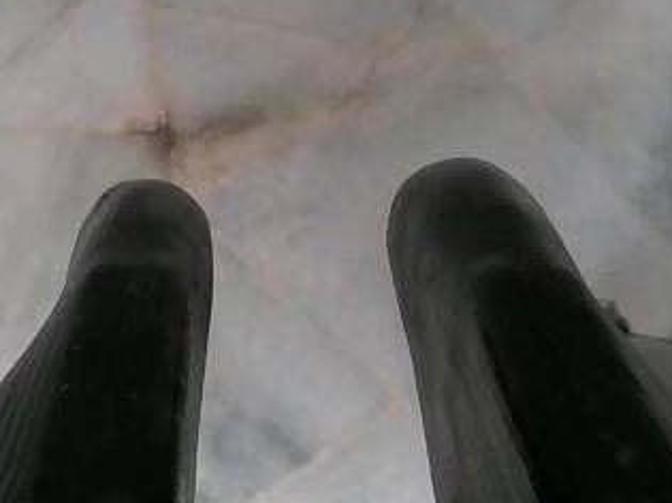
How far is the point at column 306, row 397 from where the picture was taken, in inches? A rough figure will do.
26 in
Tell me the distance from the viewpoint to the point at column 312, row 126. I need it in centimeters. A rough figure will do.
65 cm
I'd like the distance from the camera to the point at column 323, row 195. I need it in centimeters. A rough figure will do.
65 cm
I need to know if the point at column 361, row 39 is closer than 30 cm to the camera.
no
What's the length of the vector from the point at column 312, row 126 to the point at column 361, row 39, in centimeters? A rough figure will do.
7 cm
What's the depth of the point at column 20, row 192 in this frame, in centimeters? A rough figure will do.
65 cm
